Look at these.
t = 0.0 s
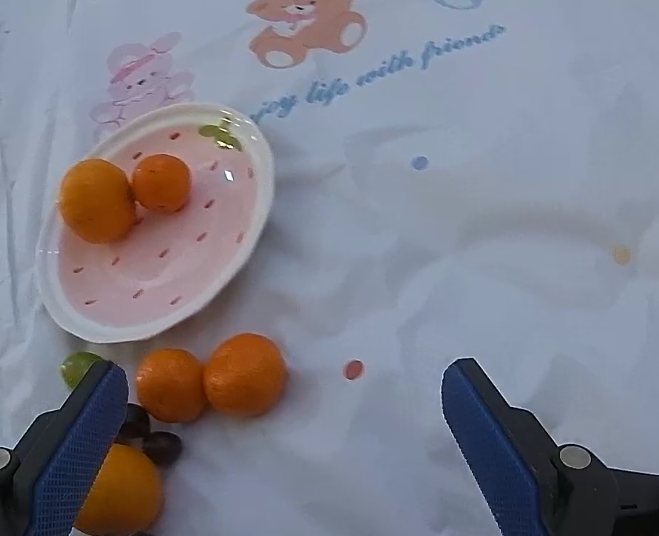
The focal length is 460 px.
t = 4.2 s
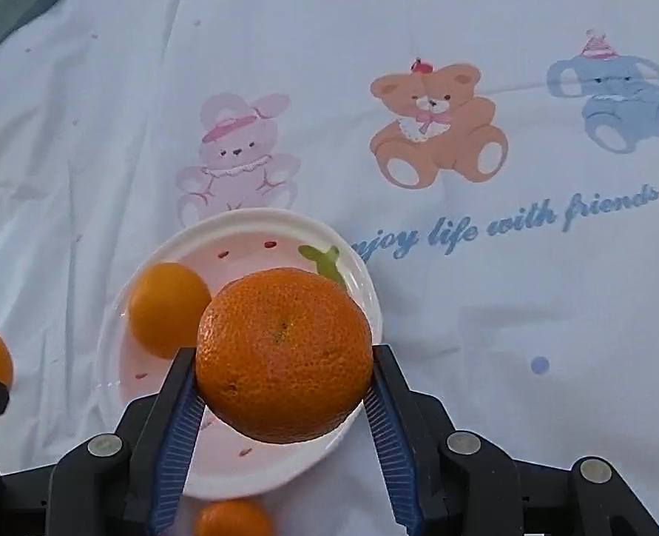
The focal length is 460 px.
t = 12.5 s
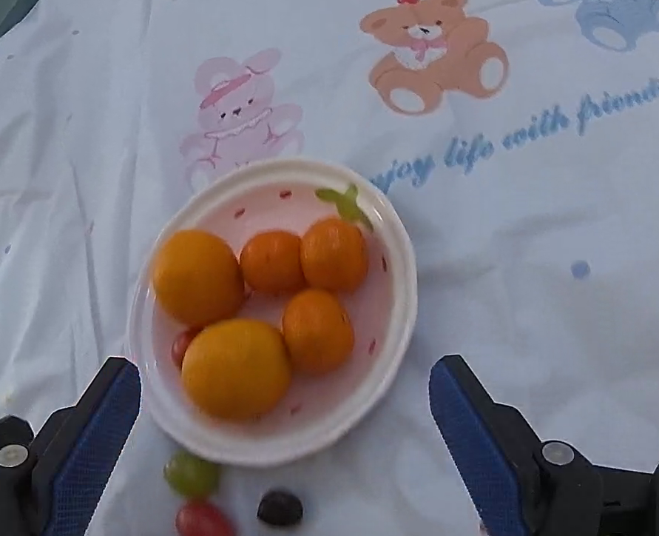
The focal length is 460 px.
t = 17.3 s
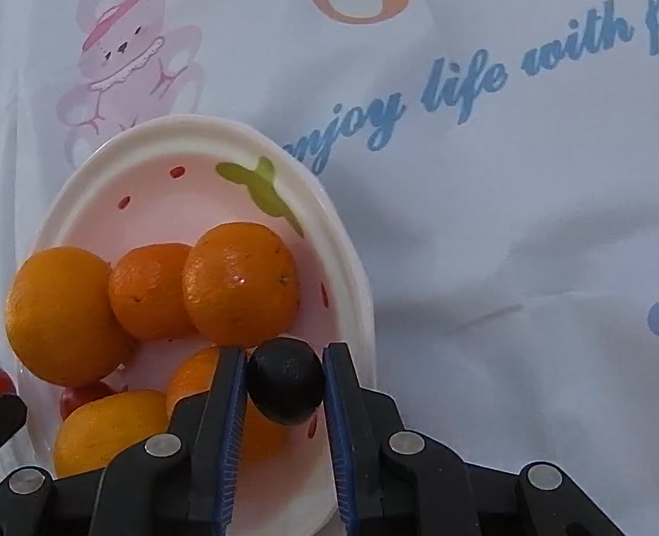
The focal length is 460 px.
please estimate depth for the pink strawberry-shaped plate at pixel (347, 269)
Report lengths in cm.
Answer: The camera is 14.0 cm from the pink strawberry-shaped plate at pixel (347, 269).
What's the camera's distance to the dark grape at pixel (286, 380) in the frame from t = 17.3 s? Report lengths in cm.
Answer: About 11.2 cm from the camera.
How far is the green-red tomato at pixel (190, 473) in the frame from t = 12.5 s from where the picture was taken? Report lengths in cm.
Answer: Roughly 24.0 cm from the viewpoint.
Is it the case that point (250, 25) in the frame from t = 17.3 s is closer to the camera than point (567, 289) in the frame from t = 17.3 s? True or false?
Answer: false
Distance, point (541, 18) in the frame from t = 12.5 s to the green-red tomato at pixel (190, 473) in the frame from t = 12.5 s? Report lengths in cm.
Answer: 39.5 cm or so.
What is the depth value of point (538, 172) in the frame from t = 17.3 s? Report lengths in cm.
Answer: Somewhere near 13.5 cm.
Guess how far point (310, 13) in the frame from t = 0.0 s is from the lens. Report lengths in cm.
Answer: Maybe 37.1 cm.
